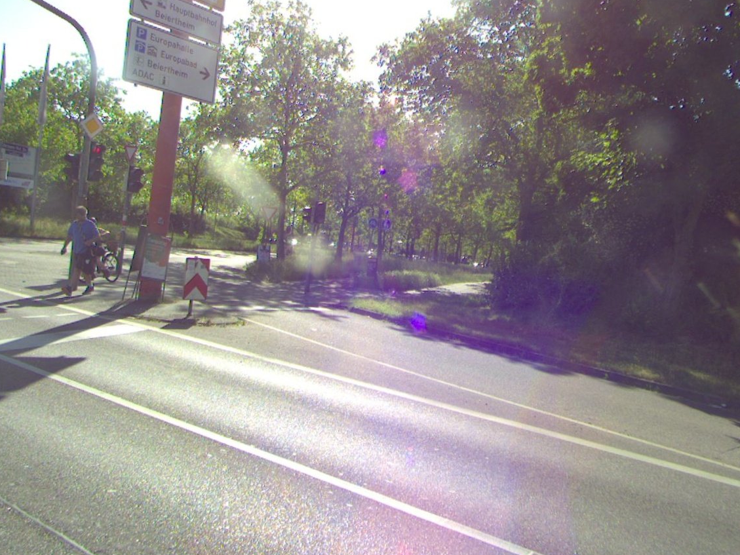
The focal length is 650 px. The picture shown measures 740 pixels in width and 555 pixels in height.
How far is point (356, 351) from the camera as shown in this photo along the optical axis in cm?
1077

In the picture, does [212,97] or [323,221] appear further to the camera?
[323,221]

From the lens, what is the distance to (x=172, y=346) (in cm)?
896

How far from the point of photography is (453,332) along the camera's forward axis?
47.2 ft

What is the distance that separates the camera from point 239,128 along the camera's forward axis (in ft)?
108

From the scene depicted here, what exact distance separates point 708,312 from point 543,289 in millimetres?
4246

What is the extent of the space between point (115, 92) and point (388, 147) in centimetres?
1817

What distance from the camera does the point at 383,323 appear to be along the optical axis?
1588 cm

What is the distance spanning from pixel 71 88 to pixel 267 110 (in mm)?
13915

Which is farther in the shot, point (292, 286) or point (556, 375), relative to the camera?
point (292, 286)

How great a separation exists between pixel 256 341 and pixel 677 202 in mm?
8468

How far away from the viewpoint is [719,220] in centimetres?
1598

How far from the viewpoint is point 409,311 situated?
17799 millimetres

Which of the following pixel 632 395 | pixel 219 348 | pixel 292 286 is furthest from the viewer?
pixel 292 286

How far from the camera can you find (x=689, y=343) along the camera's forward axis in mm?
13040

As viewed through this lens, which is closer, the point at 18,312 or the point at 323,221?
the point at 18,312

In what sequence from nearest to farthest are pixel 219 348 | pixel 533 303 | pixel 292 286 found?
pixel 219 348 → pixel 533 303 → pixel 292 286

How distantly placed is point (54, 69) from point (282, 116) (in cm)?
1590

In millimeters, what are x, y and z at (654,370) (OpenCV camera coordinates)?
(5024, 1578, 11334)

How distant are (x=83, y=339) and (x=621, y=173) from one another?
1039 cm

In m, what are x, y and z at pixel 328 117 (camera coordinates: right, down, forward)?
(-2.15, -7.90, 33.11)

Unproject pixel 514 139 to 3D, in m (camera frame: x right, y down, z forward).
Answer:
(7.28, -6.66, 32.14)

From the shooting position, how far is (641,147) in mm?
12152
